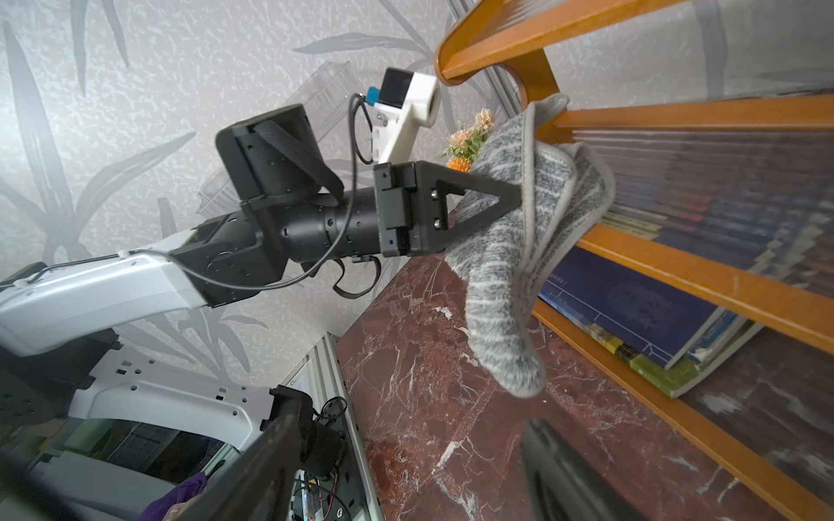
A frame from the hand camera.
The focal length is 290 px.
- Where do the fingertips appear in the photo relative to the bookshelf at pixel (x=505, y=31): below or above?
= below
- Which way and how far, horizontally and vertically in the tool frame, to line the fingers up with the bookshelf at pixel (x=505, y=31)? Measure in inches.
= 2.8 to the right, then 5.3 up
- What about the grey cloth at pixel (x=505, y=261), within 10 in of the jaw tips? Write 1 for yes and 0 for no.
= 1
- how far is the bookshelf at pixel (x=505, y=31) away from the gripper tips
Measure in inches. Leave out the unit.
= 10.2
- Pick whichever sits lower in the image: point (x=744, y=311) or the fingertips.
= the fingertips
